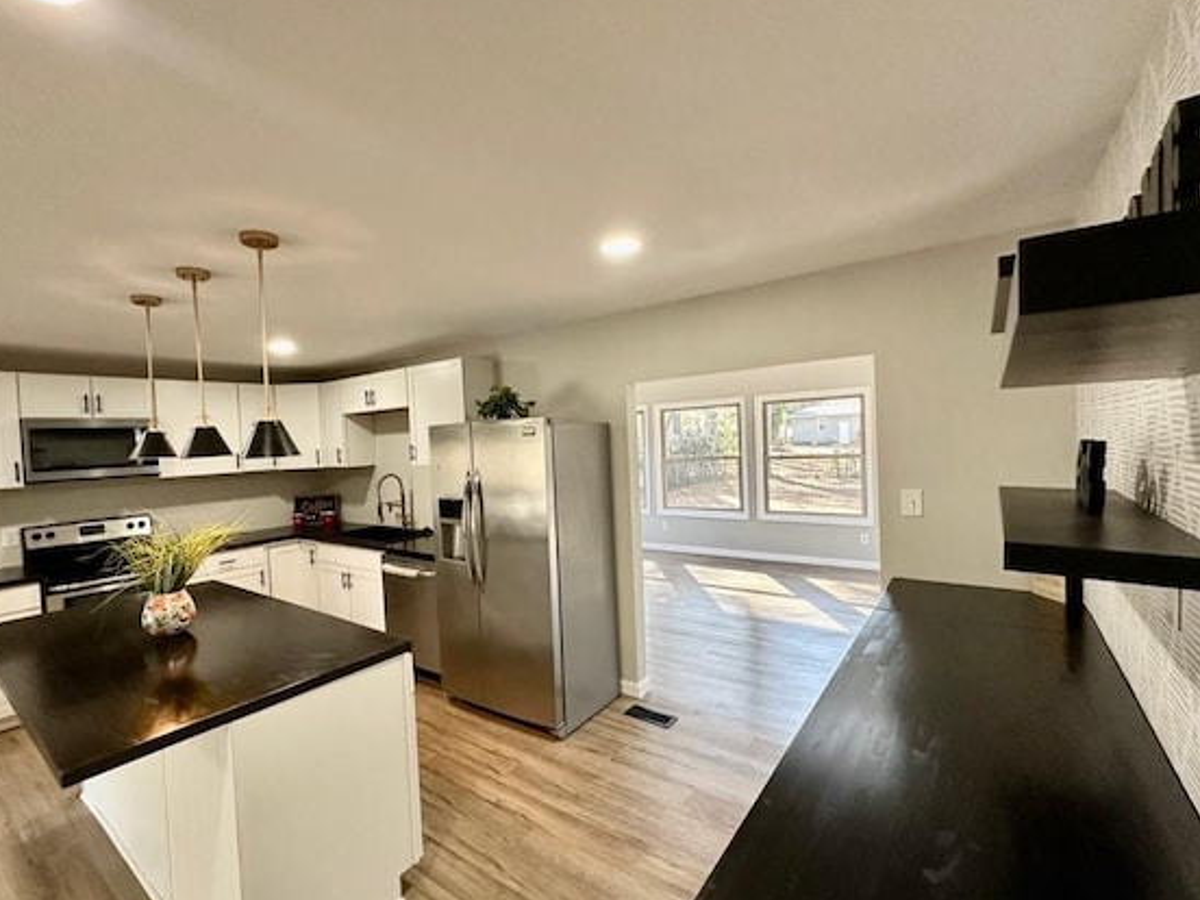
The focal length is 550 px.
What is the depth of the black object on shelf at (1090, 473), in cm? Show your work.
Edge pixels: (1091, 439), (1090, 515)
Real size ≈ 16.5 cm
Size in pixels = √((1091 − 1090)² + (515 − 439)²) = 76 px
Depth = focal length × real size / size in pixels = 550 × 16.5 / 76 = 119.4 cm
